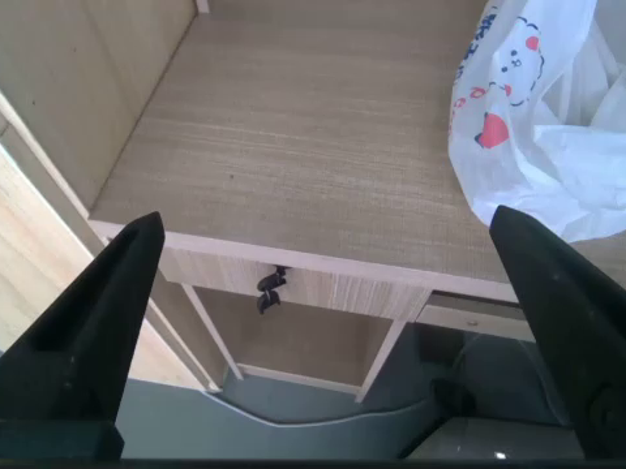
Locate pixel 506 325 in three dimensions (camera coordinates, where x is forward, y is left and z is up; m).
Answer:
(0.429, -0.190, -0.090)

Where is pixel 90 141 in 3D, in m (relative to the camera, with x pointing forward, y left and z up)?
(0.344, 0.186, 0.078)

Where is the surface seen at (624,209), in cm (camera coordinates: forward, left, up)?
(26.0, -18.2, 1.5)

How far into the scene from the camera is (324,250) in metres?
0.338

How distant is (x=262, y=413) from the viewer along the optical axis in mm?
884

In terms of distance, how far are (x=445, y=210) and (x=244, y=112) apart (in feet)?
0.700

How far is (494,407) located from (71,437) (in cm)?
99.6

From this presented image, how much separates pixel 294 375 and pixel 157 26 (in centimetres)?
65.3

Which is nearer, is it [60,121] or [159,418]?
[60,121]

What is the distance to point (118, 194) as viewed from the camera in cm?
36.4

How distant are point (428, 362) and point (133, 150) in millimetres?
787

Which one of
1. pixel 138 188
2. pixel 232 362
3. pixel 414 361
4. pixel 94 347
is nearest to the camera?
pixel 94 347

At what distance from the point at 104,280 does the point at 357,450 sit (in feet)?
2.896

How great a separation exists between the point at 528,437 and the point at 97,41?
0.991 meters

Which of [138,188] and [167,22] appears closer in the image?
[138,188]

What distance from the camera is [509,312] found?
415 millimetres

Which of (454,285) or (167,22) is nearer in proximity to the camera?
(454,285)

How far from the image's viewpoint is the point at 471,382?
36.53 inches

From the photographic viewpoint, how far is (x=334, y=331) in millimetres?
871

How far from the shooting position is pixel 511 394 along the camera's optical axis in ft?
3.009

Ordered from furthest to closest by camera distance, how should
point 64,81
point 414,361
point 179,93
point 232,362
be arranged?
point 414,361, point 232,362, point 179,93, point 64,81

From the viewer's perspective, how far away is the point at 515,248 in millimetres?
118

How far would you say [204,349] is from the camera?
2.393 feet
